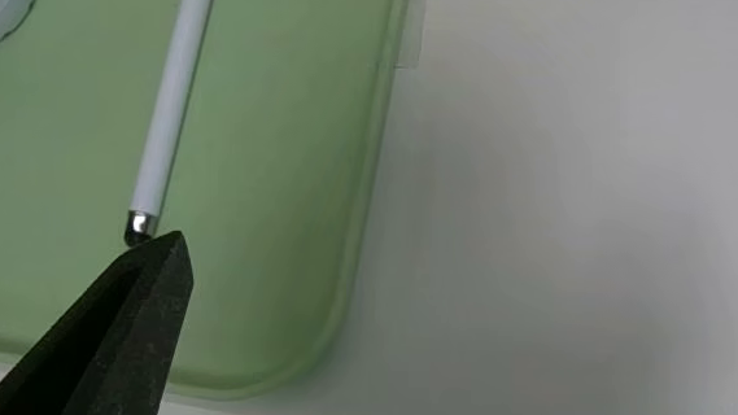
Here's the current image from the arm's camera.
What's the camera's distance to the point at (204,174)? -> It's roughly 27.1 cm from the lens.
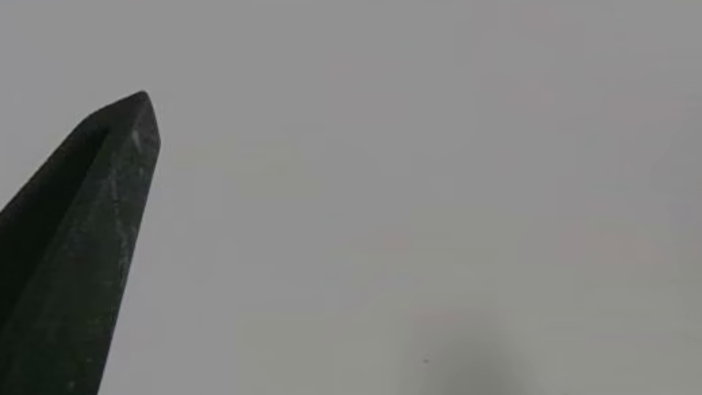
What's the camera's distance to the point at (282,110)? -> It's roughly 27.1 cm from the lens.
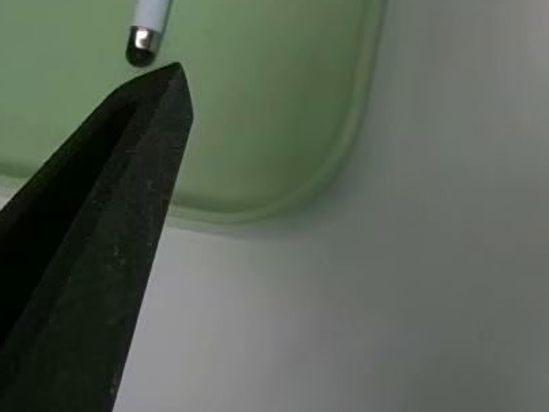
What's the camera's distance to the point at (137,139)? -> It's roughly 10.5 cm from the lens.
